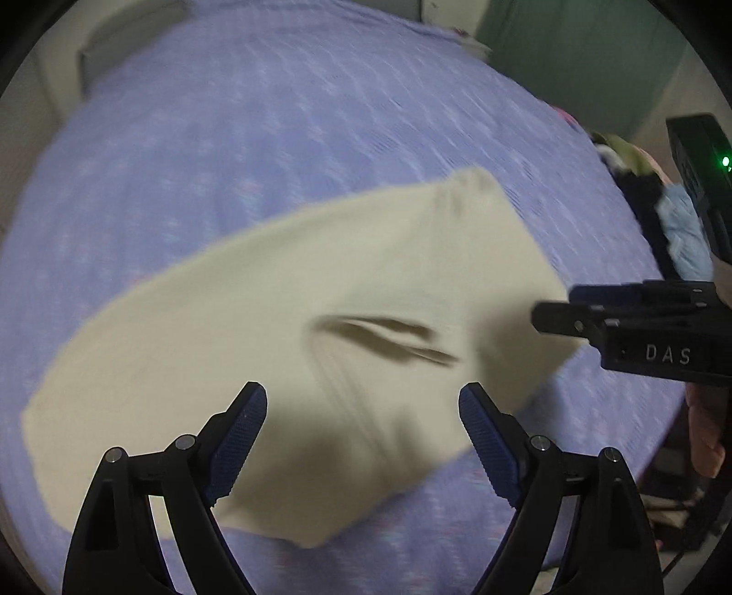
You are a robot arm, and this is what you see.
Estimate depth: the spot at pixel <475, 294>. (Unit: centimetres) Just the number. 25.2
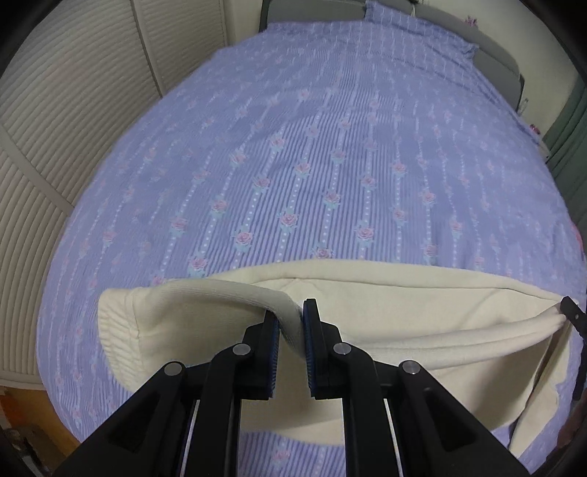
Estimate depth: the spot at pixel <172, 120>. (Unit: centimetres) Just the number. 40.2
